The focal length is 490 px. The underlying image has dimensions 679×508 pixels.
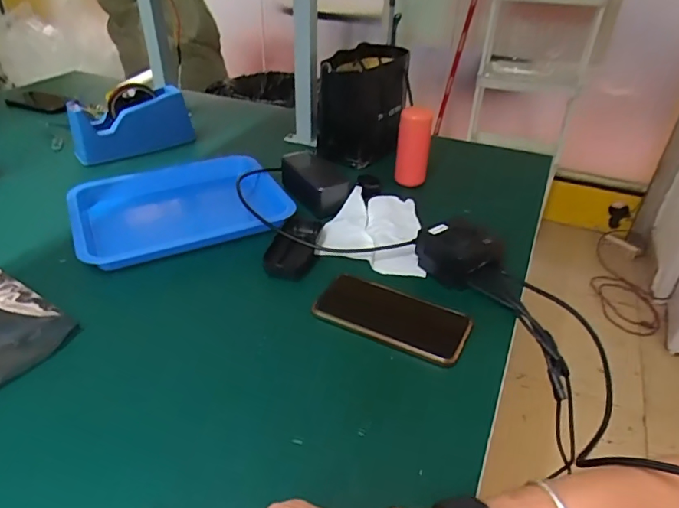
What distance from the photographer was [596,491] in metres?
0.292

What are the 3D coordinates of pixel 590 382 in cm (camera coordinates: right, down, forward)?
(75.8, 39.0, 147.4)

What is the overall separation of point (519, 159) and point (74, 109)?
822 millimetres

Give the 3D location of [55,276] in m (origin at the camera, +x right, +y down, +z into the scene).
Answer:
(-0.345, 0.027, 0.593)

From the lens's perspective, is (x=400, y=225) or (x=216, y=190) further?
(x=216, y=190)

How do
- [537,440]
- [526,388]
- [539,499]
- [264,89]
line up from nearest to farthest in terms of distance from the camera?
1. [539,499]
2. [537,440]
3. [526,388]
4. [264,89]

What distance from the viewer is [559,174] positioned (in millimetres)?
2396

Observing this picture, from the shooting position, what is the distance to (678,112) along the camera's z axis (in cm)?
208.3

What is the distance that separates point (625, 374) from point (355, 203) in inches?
59.90

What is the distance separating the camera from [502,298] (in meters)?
0.566

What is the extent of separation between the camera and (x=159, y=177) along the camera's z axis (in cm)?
78.1

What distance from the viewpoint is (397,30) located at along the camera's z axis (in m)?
2.465

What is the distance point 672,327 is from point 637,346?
18.5 centimetres

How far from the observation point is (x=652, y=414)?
1481mm

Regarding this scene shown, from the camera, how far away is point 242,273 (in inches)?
25.12

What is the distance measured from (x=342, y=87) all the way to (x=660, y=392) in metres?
1.452

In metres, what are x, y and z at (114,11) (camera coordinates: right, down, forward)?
(-1.028, -1.108, 2.231)

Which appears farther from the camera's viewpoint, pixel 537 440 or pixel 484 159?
pixel 537 440

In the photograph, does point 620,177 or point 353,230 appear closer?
point 353,230

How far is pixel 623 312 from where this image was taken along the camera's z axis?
1862 millimetres

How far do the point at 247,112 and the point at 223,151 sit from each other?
113mm

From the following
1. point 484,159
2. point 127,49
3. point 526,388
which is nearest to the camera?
point 484,159

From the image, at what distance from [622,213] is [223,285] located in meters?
2.395
